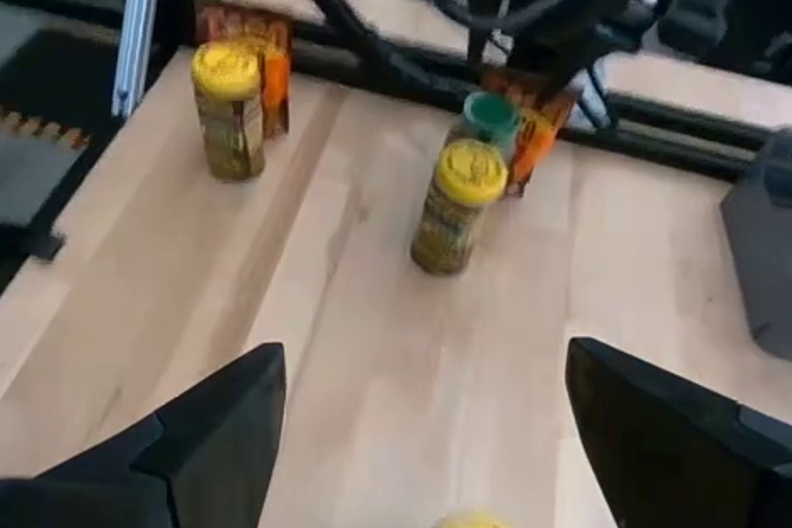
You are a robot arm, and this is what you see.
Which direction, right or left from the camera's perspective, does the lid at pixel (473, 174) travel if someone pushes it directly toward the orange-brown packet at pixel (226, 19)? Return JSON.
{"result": "left"}
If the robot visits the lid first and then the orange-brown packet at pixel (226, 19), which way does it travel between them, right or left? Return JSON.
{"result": "left"}
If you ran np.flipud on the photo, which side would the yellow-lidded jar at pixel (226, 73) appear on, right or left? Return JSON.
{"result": "left"}
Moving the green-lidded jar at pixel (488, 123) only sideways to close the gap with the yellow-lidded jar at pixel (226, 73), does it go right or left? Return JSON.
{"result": "left"}
